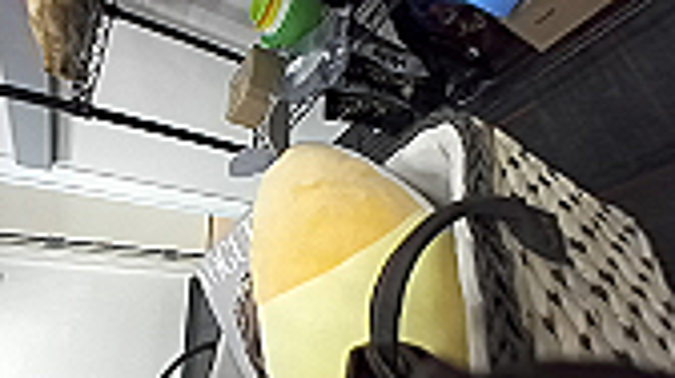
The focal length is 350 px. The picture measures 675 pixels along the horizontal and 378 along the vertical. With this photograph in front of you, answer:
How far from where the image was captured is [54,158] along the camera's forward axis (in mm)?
932

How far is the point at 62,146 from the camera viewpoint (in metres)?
0.899

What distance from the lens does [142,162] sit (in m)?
0.994

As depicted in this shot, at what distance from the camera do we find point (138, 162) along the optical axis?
991 millimetres

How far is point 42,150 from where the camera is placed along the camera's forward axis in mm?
877

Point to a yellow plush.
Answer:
(323, 231)

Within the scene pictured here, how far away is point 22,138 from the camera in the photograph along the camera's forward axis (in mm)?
833
